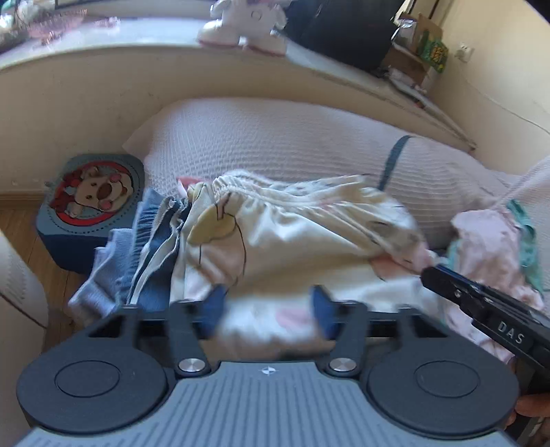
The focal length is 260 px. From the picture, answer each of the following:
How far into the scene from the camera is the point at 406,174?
1.245ft

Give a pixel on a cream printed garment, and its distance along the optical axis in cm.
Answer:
(285, 234), 17.4 cm

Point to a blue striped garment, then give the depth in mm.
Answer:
(151, 254), 161 mm

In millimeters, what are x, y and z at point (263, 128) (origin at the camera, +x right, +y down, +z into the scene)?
(-5, -148, 355)

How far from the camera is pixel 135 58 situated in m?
0.373

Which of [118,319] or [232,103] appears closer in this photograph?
[118,319]

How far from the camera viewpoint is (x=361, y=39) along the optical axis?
62.3 centimetres

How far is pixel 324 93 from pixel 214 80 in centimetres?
23.9

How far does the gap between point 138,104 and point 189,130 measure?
231 mm

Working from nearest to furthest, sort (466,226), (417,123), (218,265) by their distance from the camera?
(218,265), (466,226), (417,123)

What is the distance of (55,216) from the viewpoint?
0.399 meters

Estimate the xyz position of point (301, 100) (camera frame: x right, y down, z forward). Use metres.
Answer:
(0.075, -0.280, 0.505)

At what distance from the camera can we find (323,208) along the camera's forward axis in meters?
0.200

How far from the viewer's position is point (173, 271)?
0.159m

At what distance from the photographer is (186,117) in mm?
383

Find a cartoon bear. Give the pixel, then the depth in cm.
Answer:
(93,199), 45.3 cm

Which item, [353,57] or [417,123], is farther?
[353,57]

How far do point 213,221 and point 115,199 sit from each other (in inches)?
16.41

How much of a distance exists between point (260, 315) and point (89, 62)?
561mm

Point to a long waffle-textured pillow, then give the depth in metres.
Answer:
(292,144), 0.341 metres

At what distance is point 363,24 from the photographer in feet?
1.909
